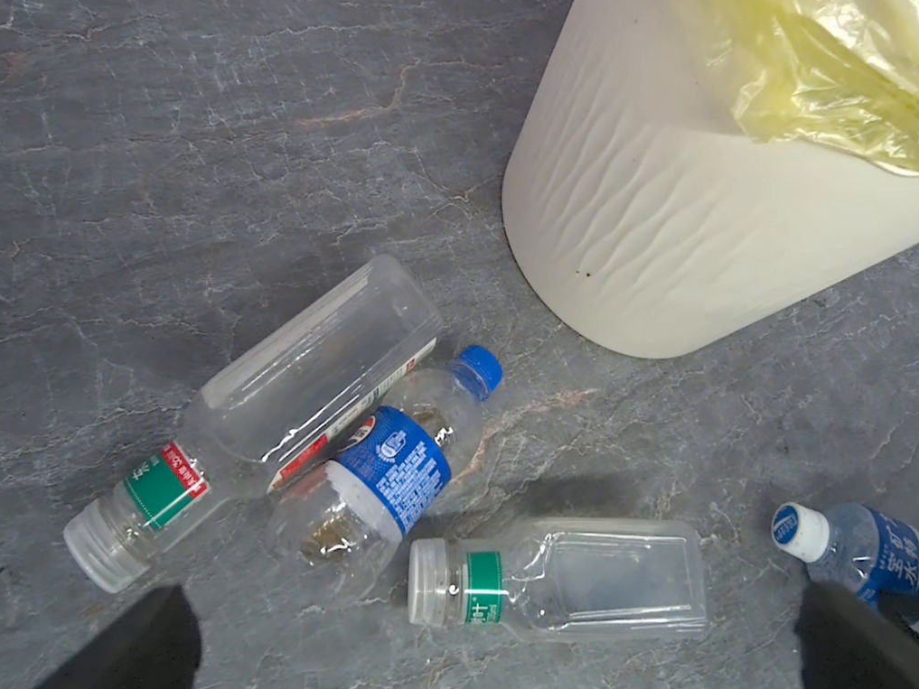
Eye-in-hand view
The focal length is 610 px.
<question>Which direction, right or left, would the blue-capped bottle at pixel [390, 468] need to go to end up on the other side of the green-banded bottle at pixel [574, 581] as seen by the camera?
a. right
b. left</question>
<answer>a</answer>
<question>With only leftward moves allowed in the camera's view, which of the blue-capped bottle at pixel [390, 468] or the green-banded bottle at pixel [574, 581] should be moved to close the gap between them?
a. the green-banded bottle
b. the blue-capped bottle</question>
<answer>a</answer>
